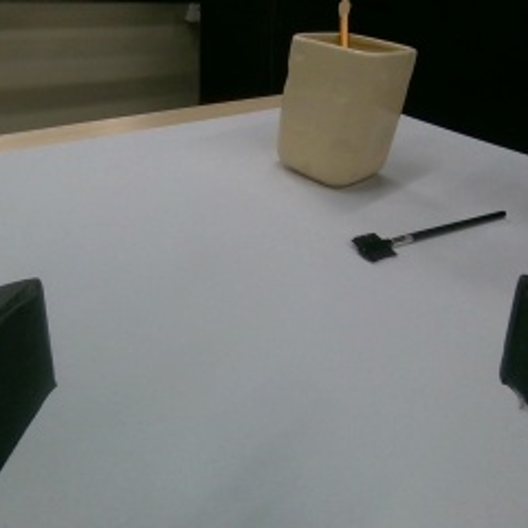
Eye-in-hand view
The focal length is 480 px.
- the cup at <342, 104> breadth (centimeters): 10
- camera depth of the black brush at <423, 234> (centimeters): 35
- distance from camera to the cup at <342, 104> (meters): 0.37
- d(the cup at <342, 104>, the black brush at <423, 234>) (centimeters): 12
